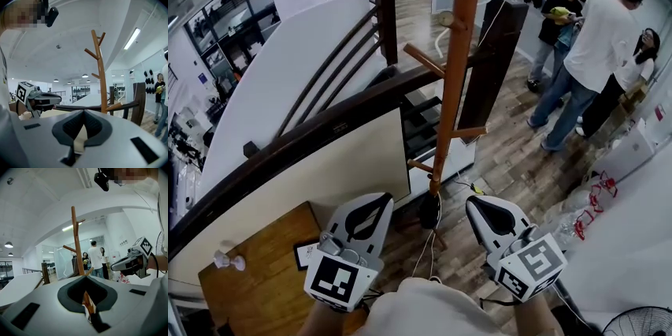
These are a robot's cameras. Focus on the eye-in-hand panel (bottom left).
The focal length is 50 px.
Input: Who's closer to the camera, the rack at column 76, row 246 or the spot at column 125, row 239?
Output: the rack at column 76, row 246
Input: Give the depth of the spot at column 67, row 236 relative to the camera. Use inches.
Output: 129.1 in
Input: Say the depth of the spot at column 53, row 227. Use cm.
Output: 119.4 cm
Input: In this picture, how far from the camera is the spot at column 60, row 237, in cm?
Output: 348.5 cm
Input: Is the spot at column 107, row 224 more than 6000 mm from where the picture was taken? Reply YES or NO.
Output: NO
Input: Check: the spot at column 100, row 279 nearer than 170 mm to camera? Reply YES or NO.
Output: YES
